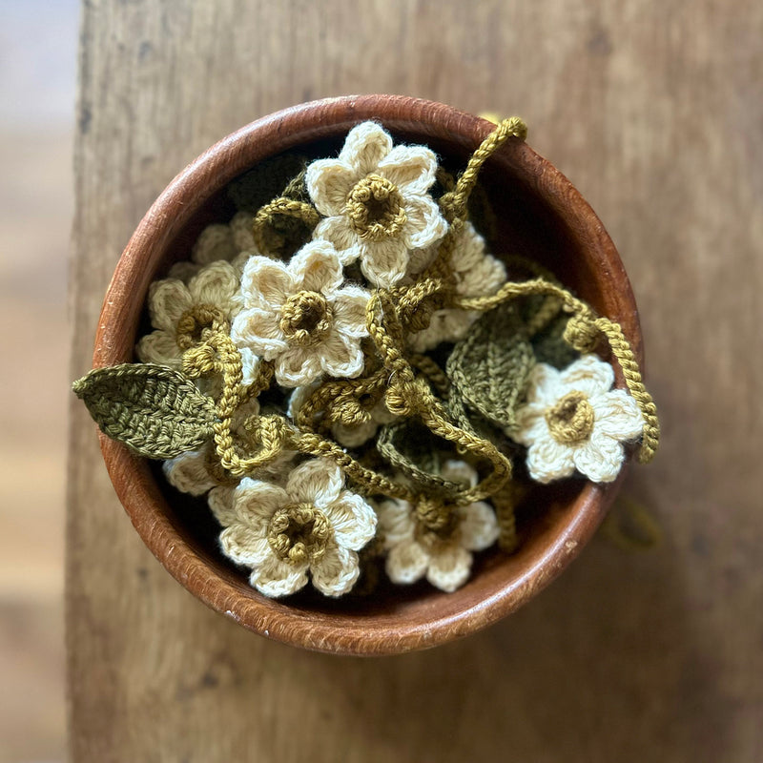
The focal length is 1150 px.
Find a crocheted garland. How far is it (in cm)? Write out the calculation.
Pixel: (365, 371)
Edge pixels: (79, 381), (642, 385)
Size in pixels = sqrt((642 - 79)^2 + (385 - 381)^2) = 563 px
Actual size: about 16.7 cm
Depth = focal length * actual size / size in pixels = 1150 * 16.7 / 563 = 34.1 cm
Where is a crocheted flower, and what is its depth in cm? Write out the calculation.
Pixel: (376, 202)
Edge pixels: (357, 126), (397, 282)
Size in pixels = sqrt((397 - 357)^2 + (282 - 126)^2) = 161 px
Actual size: about 4.7 cm
Depth = focal length * actual size / size in pixels = 1150 * 4.7 / 161 = 33.6 cm
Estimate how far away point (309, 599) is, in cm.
35.3
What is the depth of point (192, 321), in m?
0.34
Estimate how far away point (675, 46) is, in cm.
42.3
